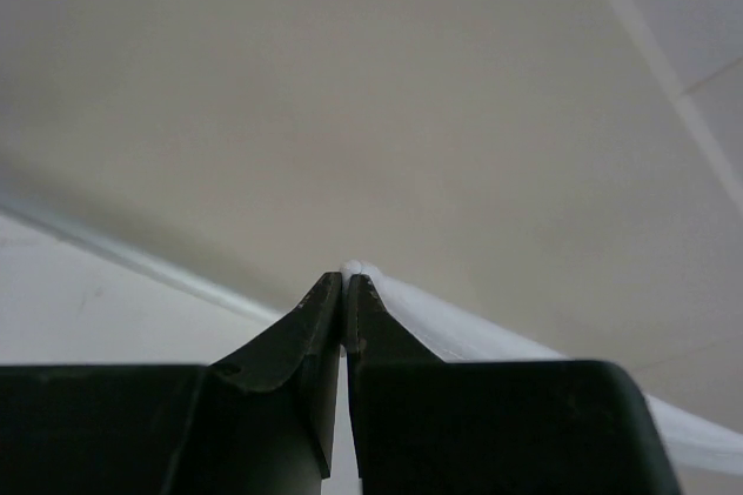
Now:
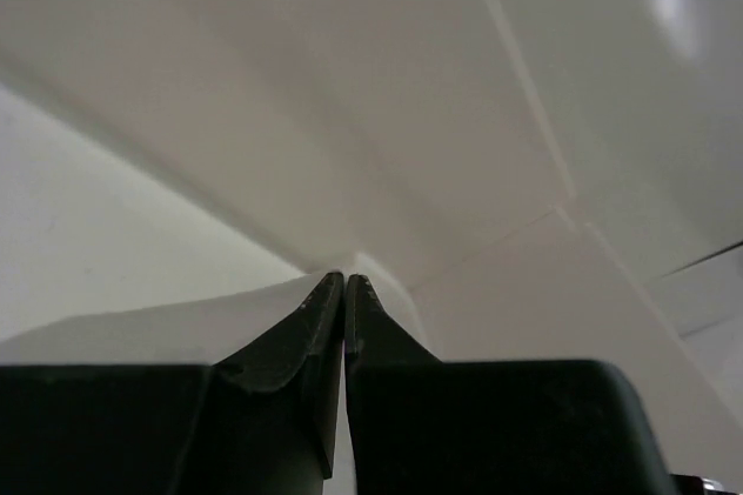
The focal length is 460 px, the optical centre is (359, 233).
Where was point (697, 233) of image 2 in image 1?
out of view
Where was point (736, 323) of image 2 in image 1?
out of view
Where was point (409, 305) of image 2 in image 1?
hidden
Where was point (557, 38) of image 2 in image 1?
out of view
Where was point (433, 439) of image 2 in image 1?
on the gripper
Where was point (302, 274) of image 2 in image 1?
hidden
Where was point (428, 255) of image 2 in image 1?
hidden
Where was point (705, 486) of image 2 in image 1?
out of view
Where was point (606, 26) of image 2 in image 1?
out of view
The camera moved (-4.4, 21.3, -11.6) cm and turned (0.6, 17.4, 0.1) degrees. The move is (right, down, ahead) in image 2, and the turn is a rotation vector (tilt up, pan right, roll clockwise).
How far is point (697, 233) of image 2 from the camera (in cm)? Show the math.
Match in image 1: out of view, so can't triangulate
Depth ≈ 117.5 cm
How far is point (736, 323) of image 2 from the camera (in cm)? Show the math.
Match in image 1: out of view, so can't triangulate
Depth ≈ 159.5 cm
